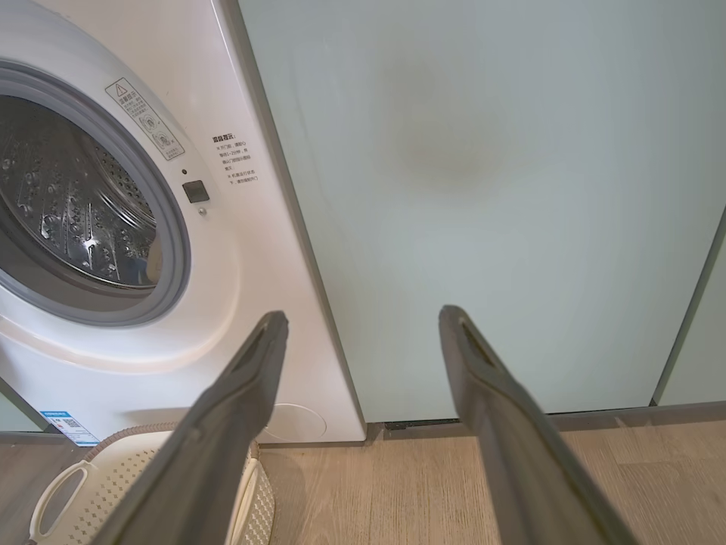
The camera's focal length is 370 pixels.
Operator: Now find how far the surface at (681, 267) is from the surface at (433, 20).
A: 28.5 inches
B: 112.9 inches
C: 56.7 inches
D: 14.3 inches
Robot: D
Operator: In this picture, how far from the camera is the warning-triangle label at (145, 119)?
A: 21.0 inches
B: 9.2 inches
C: 13.9 inches
D: 6.1 inches
Robot: C
Operator: The surface at (510, 53) and the washer at (246, 250): which of them is farther from the lens?
A: the surface at (510, 53)
B: the washer at (246, 250)
Robot: B
Operator: Looking at this photo, what's the depth of the surface at (693, 27)?
A: 22.6 inches
B: 10.4 inches
Robot: B
Operator: What's the range from the camera to the surface at (433, 20)?
A: 10.9 inches
B: 24.2 inches
C: 16.2 inches
D: 36.0 inches
Robot: A
Operator: Depth to the surface at (239, 199), please.
A: 14.8 inches
B: 3.4 inches
C: 7.1 inches
Robot: A
Operator: Please report the distance between the lens and the surface at (681, 267).
A: 8.4 inches
B: 15.3 inches
Robot: B
